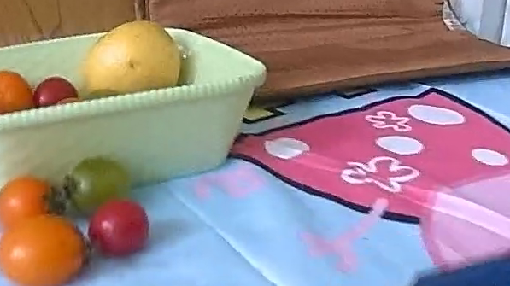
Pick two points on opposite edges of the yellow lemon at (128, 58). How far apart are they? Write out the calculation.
True size ≈ 6.5 cm
Endpoints: (82, 65), (182, 50)
Size in pixels = √((182 − 82)² + (65 − 50)²) = 101 px
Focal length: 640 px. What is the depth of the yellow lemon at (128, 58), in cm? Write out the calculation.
Depth = focal length × true size ÷ size in pixels = 640 × 6.5 ÷ 101 = 41.2 cm
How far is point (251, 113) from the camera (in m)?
0.426
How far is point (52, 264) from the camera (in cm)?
24.4
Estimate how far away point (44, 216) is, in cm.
25.3
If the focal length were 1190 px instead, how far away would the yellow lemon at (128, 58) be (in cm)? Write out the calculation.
Depth = focal length × true size ÷ size in pixels = 1190 × 6.5 ÷ 101 = 76.6 cm
